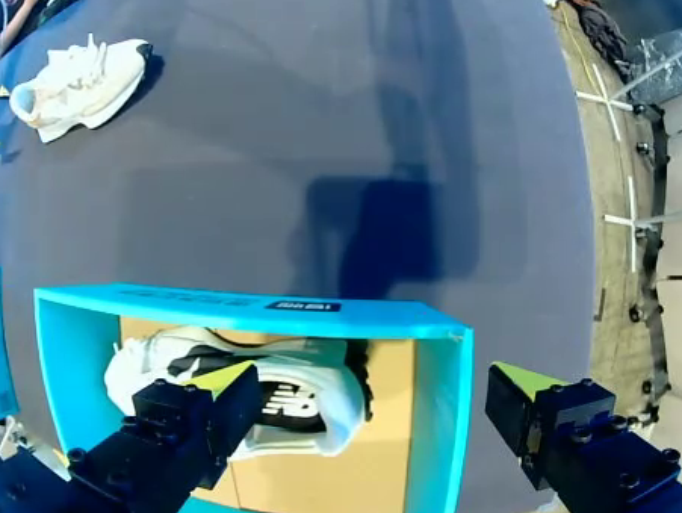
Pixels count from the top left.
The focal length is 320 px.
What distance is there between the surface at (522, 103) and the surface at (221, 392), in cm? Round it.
42 cm
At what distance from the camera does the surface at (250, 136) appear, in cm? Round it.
33 cm
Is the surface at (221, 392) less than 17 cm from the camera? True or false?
true
